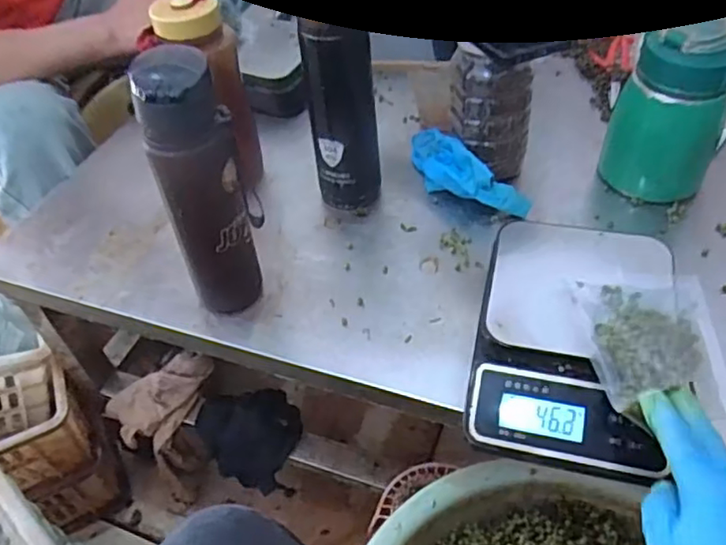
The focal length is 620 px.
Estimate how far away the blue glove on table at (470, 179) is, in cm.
67.3
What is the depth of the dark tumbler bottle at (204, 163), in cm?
51.9
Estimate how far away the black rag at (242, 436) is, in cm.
77.8
